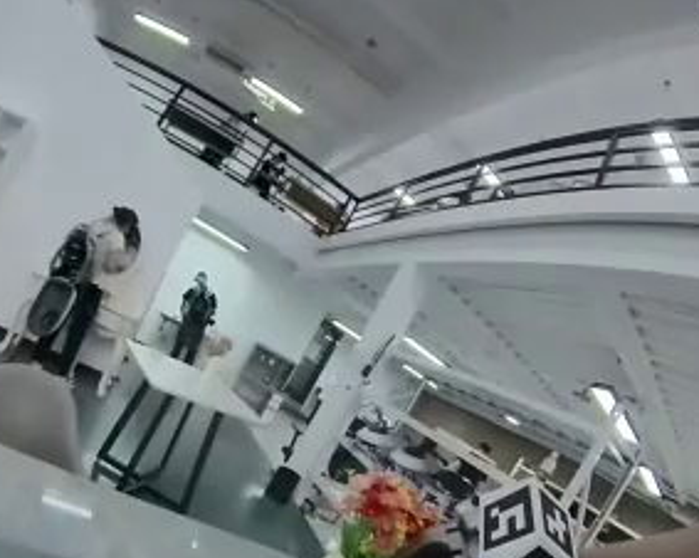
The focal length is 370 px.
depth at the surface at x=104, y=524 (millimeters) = 427
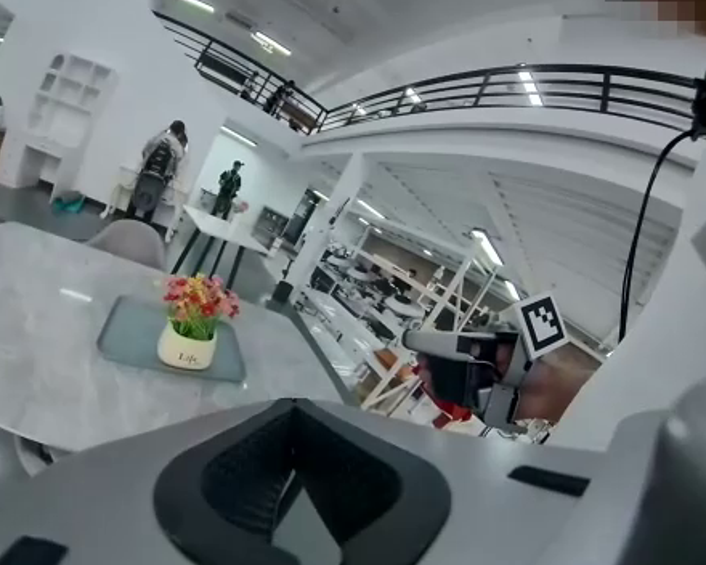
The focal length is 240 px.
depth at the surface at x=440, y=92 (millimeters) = 2778
